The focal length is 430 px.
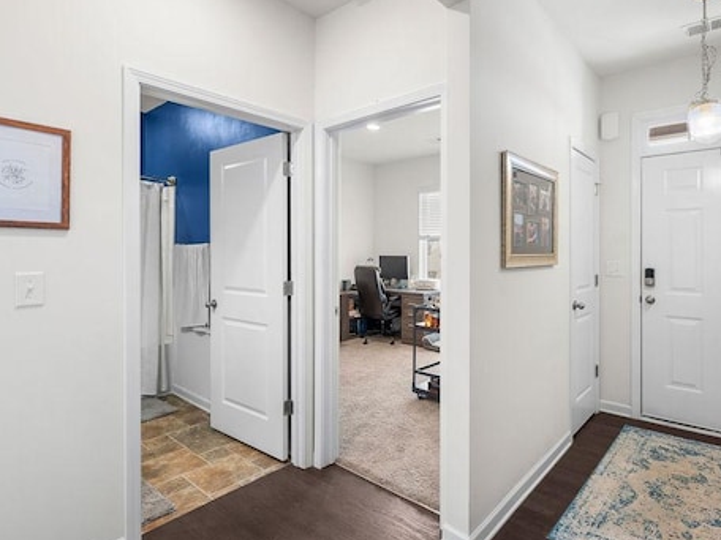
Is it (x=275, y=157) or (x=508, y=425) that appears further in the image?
(x=275, y=157)

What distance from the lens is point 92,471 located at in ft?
6.44

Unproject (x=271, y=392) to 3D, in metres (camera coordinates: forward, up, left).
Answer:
(2.83, -0.77, 0.54)

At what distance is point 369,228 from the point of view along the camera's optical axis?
7444 mm

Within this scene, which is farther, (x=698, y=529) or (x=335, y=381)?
(x=335, y=381)

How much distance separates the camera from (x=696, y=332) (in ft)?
9.43

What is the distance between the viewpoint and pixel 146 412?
3.73 metres

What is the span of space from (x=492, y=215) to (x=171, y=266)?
3.05m

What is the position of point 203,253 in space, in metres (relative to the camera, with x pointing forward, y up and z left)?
(3.86, 0.14, 1.28)

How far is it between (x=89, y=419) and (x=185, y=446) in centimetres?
127

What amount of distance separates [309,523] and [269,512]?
0.24 metres

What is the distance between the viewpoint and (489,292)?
6.44 ft

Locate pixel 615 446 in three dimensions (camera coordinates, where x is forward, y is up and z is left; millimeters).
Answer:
(2747, -1195, -1737)

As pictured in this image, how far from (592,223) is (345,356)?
345cm

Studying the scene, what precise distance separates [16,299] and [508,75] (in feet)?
7.47

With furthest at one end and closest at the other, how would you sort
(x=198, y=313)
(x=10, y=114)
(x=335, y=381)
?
(x=198, y=313) > (x=335, y=381) > (x=10, y=114)

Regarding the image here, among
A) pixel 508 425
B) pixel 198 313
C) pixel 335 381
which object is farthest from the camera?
pixel 198 313

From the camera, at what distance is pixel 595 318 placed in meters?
3.26

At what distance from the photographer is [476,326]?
188 cm

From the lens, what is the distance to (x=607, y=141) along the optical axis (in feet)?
10.7

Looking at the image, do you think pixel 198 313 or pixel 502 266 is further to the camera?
pixel 198 313

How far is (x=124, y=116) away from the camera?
2005 mm

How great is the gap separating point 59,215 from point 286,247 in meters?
1.14
